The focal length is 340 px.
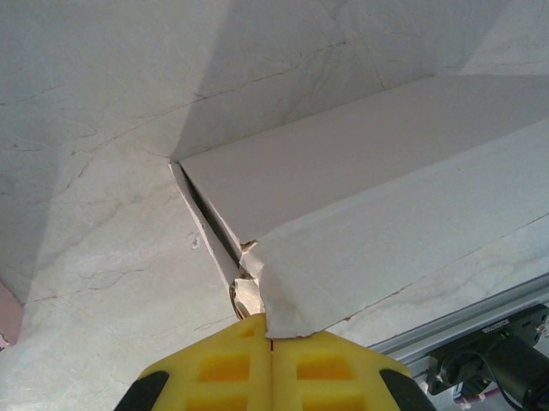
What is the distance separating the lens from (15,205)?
175mm

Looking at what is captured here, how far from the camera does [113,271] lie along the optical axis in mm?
209

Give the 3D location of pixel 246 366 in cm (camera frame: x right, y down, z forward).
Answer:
(-0.5, 3.3, 6.9)

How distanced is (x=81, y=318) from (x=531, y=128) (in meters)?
0.25

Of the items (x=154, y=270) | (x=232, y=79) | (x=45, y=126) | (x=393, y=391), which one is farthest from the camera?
(x=154, y=270)

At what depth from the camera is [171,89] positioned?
7.23 inches

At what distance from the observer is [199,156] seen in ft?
0.62

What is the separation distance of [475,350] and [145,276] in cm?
40.3

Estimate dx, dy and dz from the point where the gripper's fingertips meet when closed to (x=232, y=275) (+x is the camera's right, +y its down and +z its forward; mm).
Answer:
(-12, -14, 9)

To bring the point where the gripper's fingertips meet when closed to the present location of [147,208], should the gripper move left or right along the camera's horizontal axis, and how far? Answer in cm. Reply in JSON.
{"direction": "left", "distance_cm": 7.4}

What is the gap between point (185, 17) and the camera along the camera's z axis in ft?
0.57

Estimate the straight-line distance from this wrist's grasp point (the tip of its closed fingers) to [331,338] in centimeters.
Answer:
2.3

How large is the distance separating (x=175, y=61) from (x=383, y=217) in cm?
14.2

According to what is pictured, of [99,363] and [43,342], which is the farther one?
[99,363]

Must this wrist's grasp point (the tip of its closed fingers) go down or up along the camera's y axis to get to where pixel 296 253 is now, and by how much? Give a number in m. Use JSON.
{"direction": "up", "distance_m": 0.023}

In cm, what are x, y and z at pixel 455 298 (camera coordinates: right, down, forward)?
(20.6, 10.2, 36.9)

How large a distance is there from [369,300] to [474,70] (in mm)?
258

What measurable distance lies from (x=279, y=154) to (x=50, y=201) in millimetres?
128

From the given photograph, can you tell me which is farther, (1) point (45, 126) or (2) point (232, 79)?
(2) point (232, 79)

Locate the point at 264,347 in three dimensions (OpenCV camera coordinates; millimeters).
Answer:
(-1, 30, 71)

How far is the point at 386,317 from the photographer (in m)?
0.33

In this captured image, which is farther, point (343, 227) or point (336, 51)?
point (336, 51)

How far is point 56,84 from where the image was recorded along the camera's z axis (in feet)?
0.54

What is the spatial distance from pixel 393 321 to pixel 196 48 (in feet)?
1.00

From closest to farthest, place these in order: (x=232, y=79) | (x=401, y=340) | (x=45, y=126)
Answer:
1. (x=45, y=126)
2. (x=232, y=79)
3. (x=401, y=340)

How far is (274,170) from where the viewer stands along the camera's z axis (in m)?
0.14

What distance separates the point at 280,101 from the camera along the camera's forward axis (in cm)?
21.0
